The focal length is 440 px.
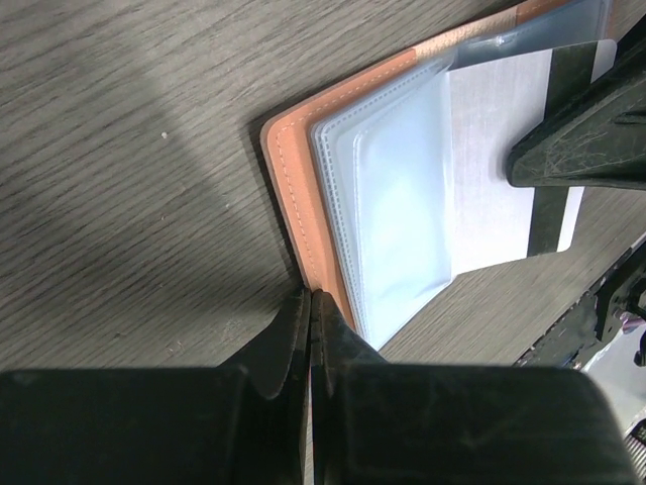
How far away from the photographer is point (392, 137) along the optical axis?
13.4 cm

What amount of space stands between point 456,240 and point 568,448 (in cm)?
15.0

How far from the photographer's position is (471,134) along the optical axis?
15.1 cm

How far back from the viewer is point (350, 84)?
0.12 meters

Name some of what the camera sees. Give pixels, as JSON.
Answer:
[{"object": "clear inner sleeves", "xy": [393, 223]}]

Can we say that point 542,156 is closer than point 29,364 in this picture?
No

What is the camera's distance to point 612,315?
0.36 meters

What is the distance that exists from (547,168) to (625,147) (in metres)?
0.02

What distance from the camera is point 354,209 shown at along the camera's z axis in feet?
0.44

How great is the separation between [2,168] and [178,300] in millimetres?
54

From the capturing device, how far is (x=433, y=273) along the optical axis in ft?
0.58

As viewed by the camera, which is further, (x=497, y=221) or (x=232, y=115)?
(x=497, y=221)

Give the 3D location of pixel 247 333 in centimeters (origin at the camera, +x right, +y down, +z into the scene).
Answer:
(-2.5, 3.0, 14.4)

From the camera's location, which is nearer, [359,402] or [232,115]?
[359,402]

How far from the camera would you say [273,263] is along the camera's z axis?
138mm

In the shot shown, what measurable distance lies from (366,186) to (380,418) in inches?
4.25

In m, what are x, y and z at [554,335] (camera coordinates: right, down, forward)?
(0.173, 0.070, 0.326)

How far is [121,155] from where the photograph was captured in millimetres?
99
